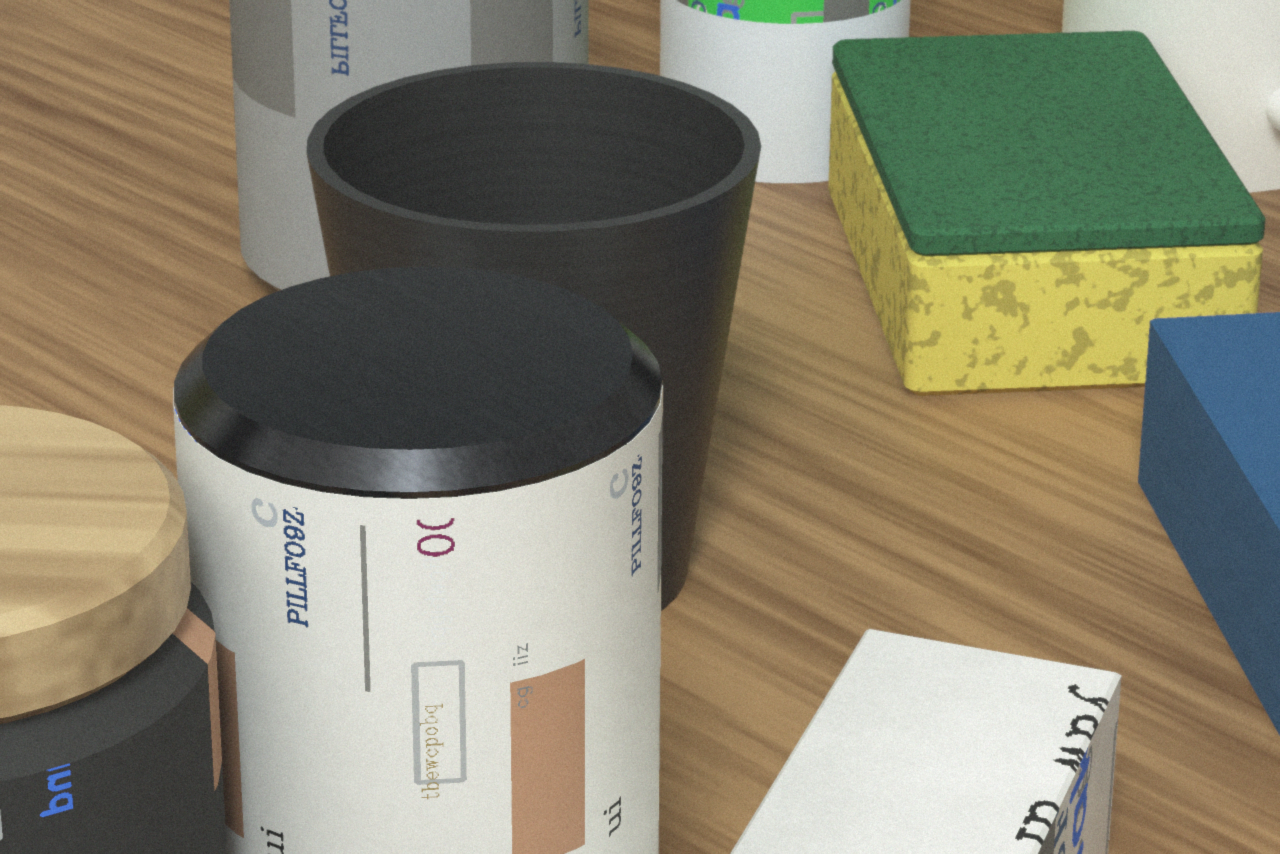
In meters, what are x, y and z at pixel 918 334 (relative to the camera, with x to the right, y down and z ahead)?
(0.058, -0.019, 0.753)

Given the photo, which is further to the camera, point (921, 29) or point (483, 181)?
point (921, 29)

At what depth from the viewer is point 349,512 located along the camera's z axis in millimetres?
466

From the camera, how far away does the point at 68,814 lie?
0.446 m

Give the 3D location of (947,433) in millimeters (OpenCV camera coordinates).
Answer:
(63, 1, 745)

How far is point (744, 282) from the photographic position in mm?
813

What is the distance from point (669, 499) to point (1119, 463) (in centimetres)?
11.6

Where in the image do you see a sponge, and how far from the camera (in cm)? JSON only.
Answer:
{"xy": [1032, 206], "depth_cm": 75.4}

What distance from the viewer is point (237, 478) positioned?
0.472 metres

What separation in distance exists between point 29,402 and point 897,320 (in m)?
0.182

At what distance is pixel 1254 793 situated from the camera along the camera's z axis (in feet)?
2.041

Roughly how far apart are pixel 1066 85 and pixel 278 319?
353mm

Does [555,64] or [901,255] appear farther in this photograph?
[901,255]

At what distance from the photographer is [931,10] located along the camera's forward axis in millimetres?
973

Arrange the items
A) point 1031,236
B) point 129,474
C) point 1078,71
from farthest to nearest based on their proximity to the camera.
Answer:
point 1078,71 → point 1031,236 → point 129,474

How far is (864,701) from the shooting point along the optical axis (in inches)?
22.60

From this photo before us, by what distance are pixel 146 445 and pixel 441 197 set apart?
92mm

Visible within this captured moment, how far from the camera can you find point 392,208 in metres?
0.626
